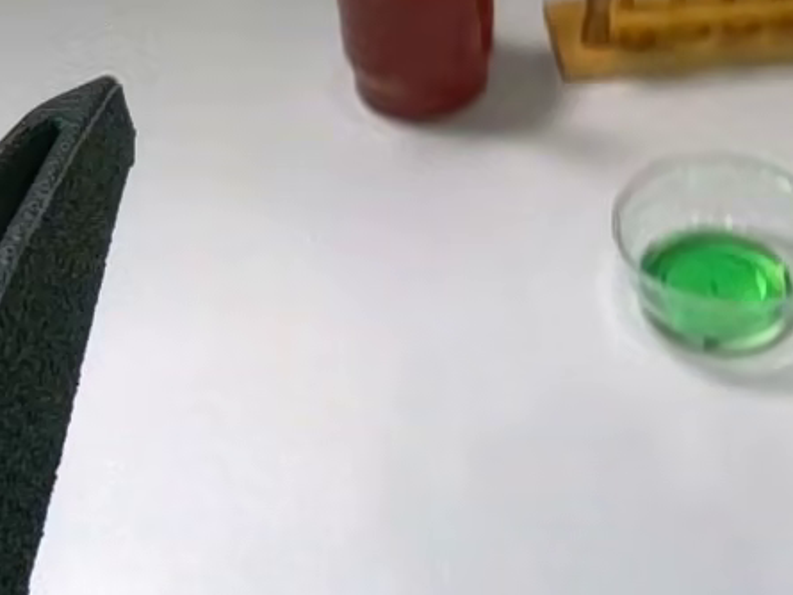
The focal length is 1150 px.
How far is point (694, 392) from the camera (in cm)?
44.4
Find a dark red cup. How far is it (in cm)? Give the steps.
Location: (412, 9)
Endpoints: (339, 6), (493, 9)
Span in the image = sqrt((493 - 339)^2 + (9 - 6)^2) = 154 px
True span: about 7.3 cm
Distance from the camera = focal length * true span / span in the image = 1150 * 7.3 / 154 = 54.5 cm
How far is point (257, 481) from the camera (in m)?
0.42
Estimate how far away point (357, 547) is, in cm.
39.7
